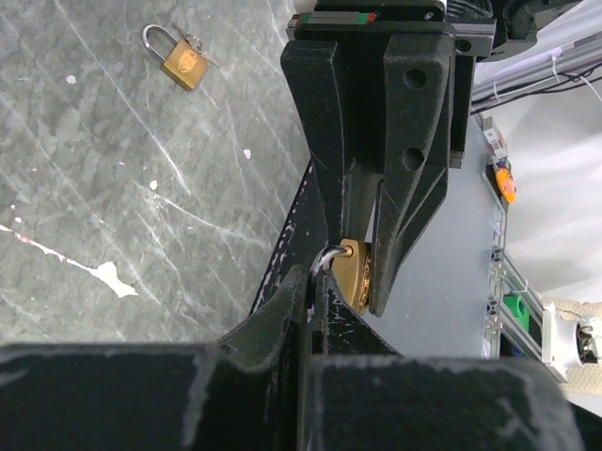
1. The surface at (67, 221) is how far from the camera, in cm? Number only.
29.7
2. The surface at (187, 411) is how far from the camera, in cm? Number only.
3.2
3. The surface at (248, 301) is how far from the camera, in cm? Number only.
39.1
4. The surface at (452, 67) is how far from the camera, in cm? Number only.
14.3
